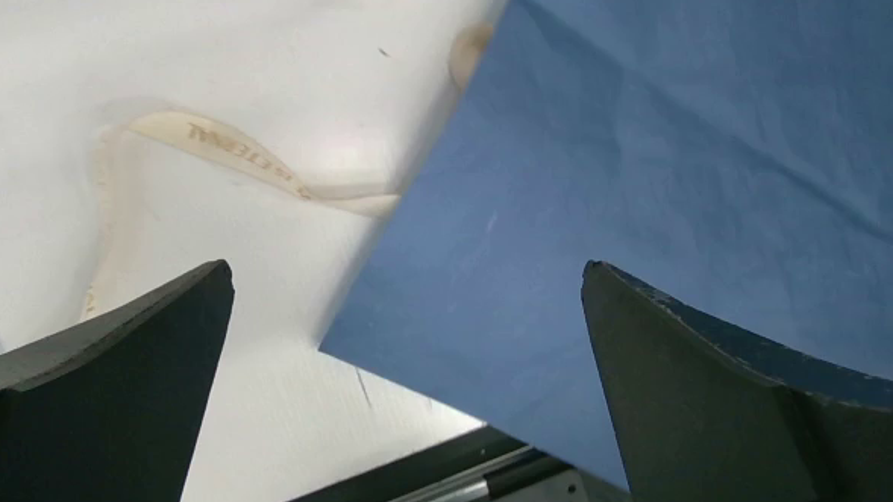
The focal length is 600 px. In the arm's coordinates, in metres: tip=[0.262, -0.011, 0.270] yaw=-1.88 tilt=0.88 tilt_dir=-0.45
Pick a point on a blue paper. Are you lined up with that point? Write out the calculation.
Blue paper: at (672, 117)
Going straight down, the gripper lands at: (348, 226)
Gap right in the image: about 0.232 m
Gap up in the image: about 0.076 m
Image right, in the arm's axes = (cos(yaw), sin(yaw)) = (cos(-1.88), sin(-1.88)) = (-0.304, -0.953)
Image up, in the arm's axes = (-sin(yaw), cos(yaw)) = (0.953, -0.304)
Move = gap right * image right + gap up * image up = 0.232 * (-0.304, -0.953) + 0.076 * (0.953, -0.304) = (0.002, -0.244) m
Target = tip + move = (0.262, -0.011) + (0.002, -0.244) = (0.264, -0.255) m
Length of the move = sqrt(0.002^2 + (-0.244)^2) = 0.244 m
Lined up (within 0.02 m)? 0.244 >= 0.02, so no
